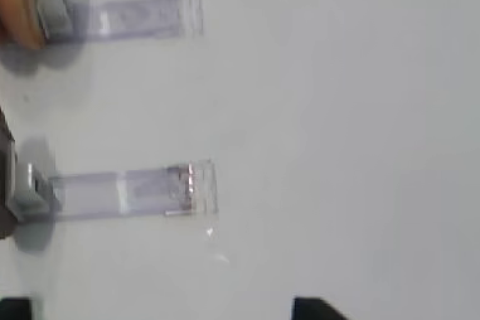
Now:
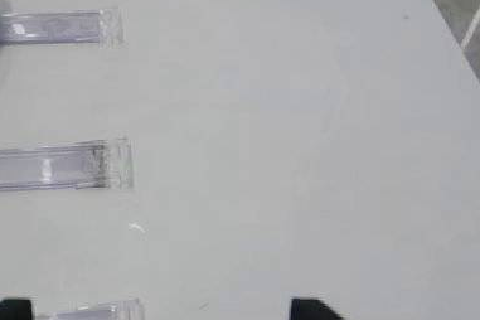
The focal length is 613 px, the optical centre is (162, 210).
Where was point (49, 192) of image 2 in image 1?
[140, 219]
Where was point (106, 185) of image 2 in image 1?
[192, 213]
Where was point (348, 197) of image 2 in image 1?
[431, 224]
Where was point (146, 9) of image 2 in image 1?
out of view
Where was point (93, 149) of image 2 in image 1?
[179, 172]
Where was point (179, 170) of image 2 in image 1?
[263, 194]
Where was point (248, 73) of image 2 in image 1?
[336, 72]
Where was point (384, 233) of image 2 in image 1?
[465, 266]
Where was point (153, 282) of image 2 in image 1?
[239, 318]
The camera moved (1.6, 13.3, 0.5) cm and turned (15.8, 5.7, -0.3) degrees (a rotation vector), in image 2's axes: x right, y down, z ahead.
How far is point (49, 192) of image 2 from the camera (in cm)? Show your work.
Same point in image 1: (140, 219)
Lens distortion: small
Corrected for the turn = (140, 219) rotated by (-15.8, -5.7, 0.3) degrees = (75, 394)
Shift in y = 394 - 192 = 202 px
Pixels from centre = 394 - 210 = 184 px
Depth = (focal length * move down - pixels from centre * move ahead) / shift = (613 * 13.3 - 184 * 0.5) / 202 = (8152.9 - 92) / 202 = 8060.9 / 202 = 39.9 cm
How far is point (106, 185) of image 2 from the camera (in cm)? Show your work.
Same point in image 1: (192, 213)
Lens distortion: small
Corrected for the turn = (192, 213) rotated by (-15.8, -5.7, 0.3) degrees = (130, 387)
Shift in y = 387 - 185 = 202 px
Pixels from centre = 387 - 210 = 177 px
Depth = (focal length * move down - pixels from centre * move ahead) / shift = (613 * 13.3 - 177 * 0.5) / 202 = (8152.9 - 88.5) / 202 = 8064.4 / 202 = 39.9 cm
